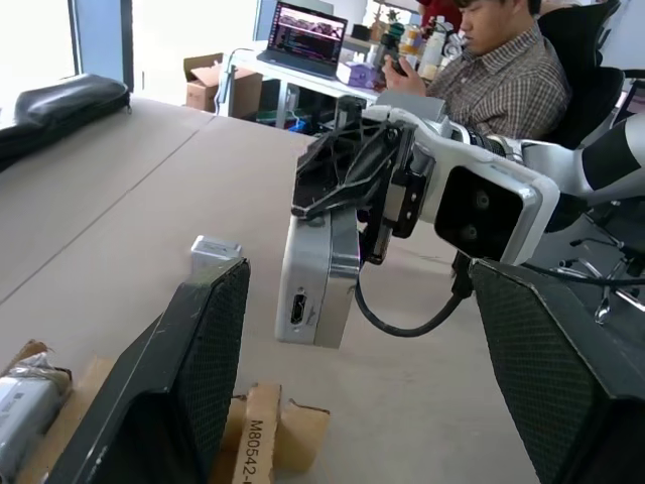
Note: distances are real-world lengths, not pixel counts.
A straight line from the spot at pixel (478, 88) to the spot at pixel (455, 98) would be 0.074 metres long.
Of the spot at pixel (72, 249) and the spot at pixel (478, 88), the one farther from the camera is the spot at pixel (478, 88).
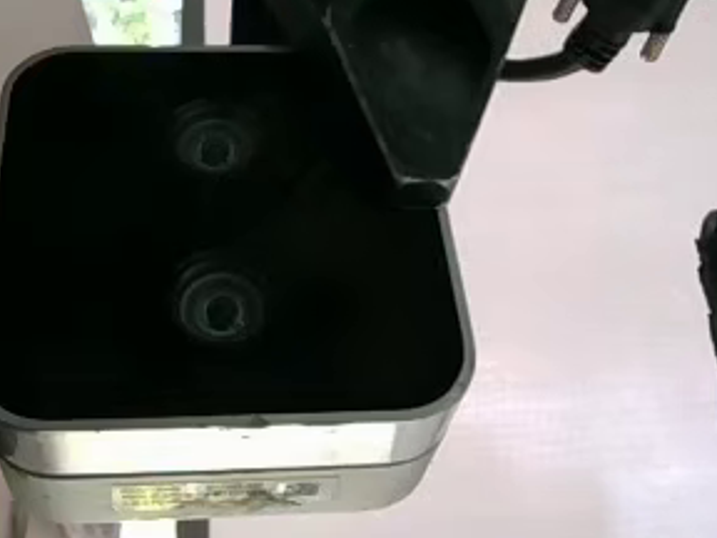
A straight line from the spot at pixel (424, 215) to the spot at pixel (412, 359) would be 0.014 metres long.
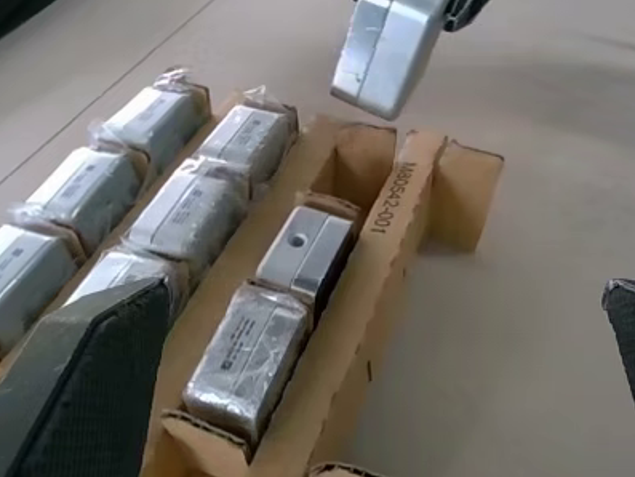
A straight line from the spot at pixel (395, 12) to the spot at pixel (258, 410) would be 0.112 metres long.
